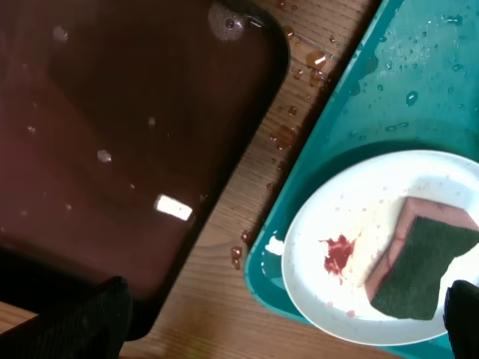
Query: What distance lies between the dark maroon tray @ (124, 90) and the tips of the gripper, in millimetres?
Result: 192 mm
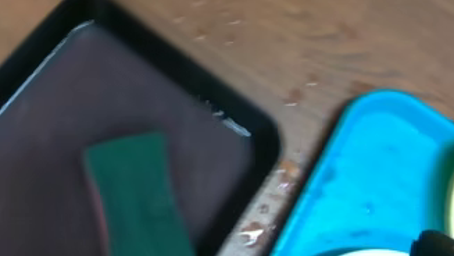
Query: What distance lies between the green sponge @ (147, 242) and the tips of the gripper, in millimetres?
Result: 204 mm
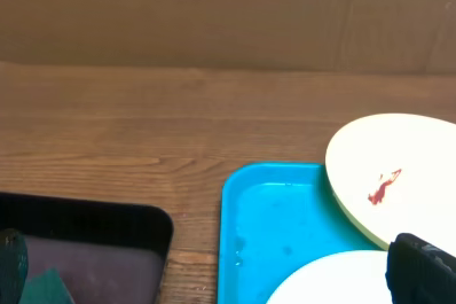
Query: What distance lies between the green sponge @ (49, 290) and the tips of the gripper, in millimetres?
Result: 189 mm
